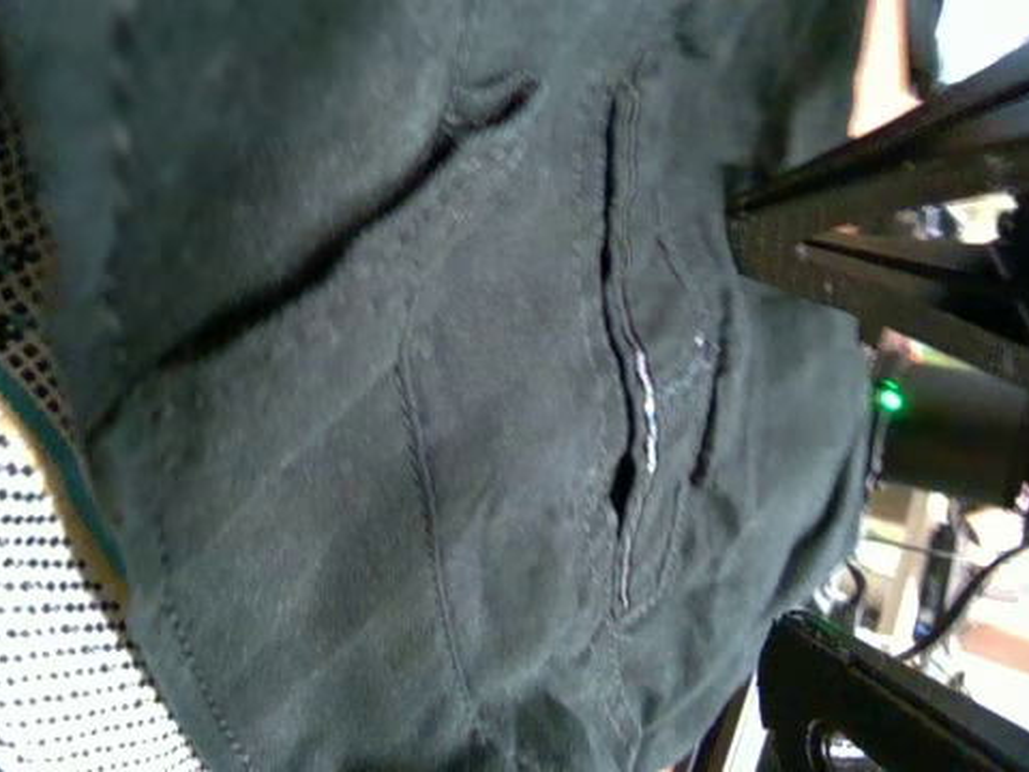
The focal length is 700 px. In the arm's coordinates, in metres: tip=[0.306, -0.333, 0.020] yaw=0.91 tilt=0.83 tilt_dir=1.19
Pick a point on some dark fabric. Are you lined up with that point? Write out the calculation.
Dark fabric: pixel (474, 436)
Spot straight below the gripper: (300, 558)
Offset right in the image ≈ 0.043 m
Offset up in the image ≈ 0.011 m
Image right, in the arm's axes = (cos(yaw), sin(yaw)) = (cos(0.91), sin(0.91)) = (0.614, 0.790)
Image up, in the arm's axes = (-sin(yaw), cos(yaw)) = (-0.790, 0.614)
Move = offset right * image right + offset up * image up = 0.043 * (0.614, 0.790) + 0.011 * (-0.790, 0.614) = (0.018, 0.041) m
New position = tip + move = (0.306, -0.333) + (0.018, 0.041) = (0.324, -0.292) m
Distance to move = sqrt(0.018^2 + 0.041^2) = 0.045 m
Lined up (within 0.02 m)? 0.045 >= 0.02, so no
